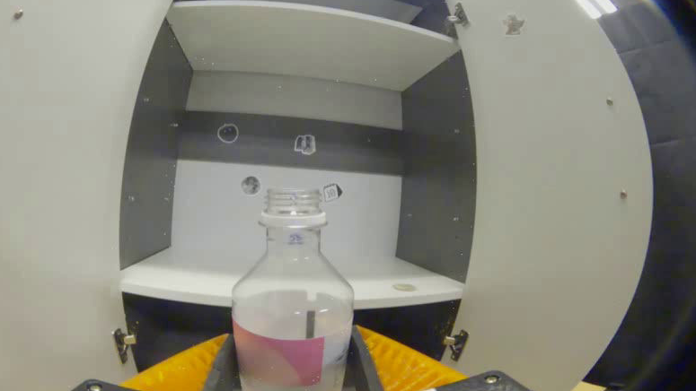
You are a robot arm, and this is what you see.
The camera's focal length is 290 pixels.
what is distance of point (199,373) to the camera 8.1 centimetres.
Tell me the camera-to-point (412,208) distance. 59.3 centimetres.
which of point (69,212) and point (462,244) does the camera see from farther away Point (462,244).
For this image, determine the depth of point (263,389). 10.1 centimetres.
